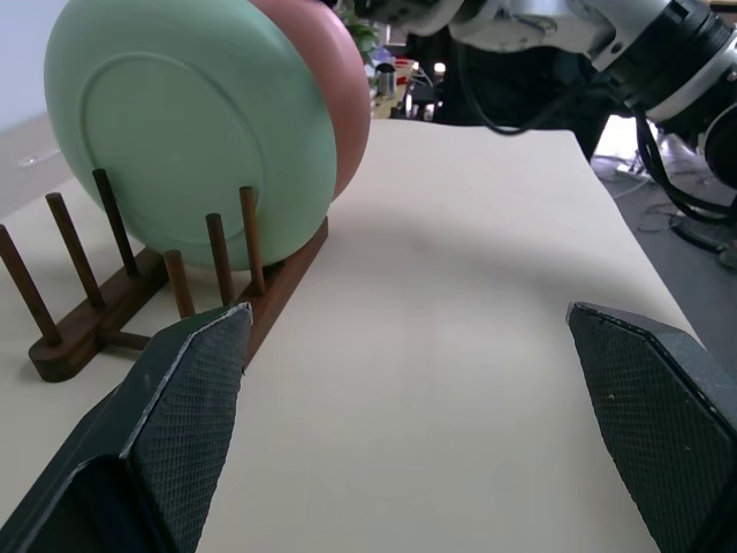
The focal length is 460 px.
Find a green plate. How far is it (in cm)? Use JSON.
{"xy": [185, 97], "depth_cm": 24.8}
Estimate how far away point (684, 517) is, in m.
0.07
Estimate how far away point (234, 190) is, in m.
0.28
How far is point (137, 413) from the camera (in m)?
0.06
